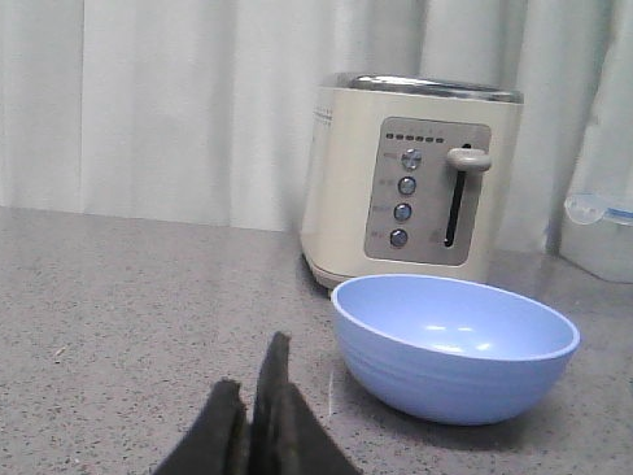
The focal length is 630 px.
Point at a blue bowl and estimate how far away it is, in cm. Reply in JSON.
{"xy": [418, 349], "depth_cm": 30.6}
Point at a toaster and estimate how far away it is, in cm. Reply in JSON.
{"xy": [411, 155], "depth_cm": 48.1}
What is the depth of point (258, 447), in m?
0.113
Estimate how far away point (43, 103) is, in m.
0.728
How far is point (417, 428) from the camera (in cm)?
34.4
